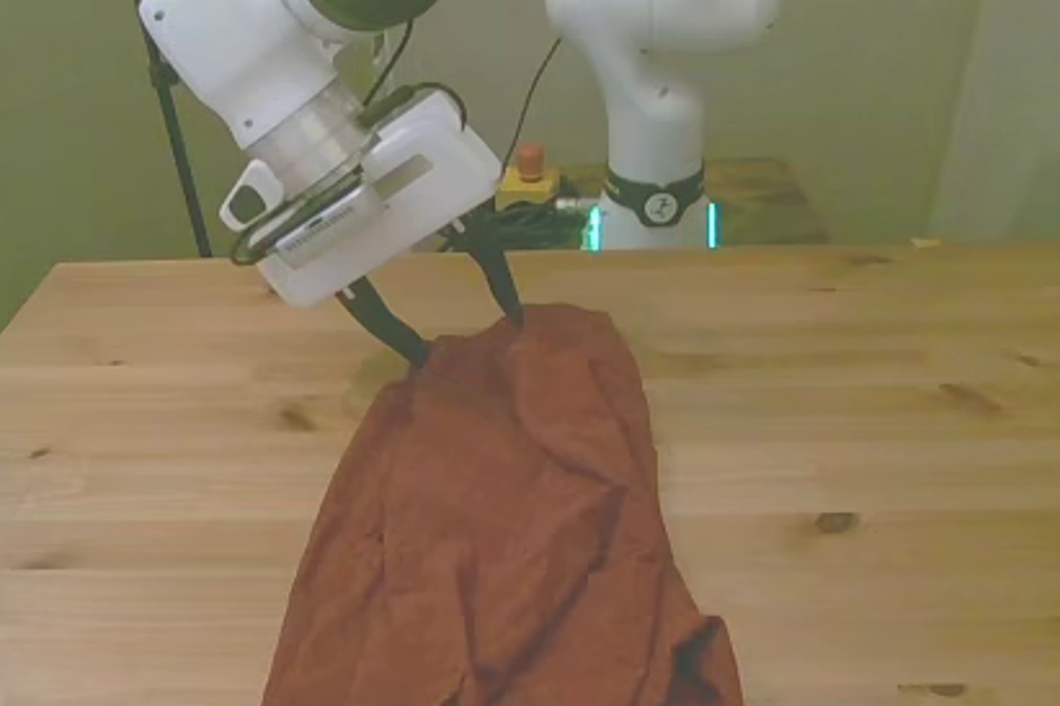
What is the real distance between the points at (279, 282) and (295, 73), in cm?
16.8
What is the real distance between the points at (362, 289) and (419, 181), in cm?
10.9
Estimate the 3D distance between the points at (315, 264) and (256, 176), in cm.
8.4
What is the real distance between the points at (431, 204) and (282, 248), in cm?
12.7
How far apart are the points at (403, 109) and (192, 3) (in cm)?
15.0
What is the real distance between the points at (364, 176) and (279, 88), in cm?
8.3
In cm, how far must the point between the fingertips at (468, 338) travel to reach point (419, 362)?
4.3
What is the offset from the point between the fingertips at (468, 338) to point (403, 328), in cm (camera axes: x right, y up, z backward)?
-5.1, 0.8, -0.5
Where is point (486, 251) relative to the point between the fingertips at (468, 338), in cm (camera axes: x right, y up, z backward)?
1.5, 6.5, 4.4
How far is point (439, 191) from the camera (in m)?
0.71
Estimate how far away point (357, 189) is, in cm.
72.3
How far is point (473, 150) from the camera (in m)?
0.70
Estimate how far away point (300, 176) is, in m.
0.69
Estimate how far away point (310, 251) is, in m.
0.75
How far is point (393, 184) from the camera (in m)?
0.72
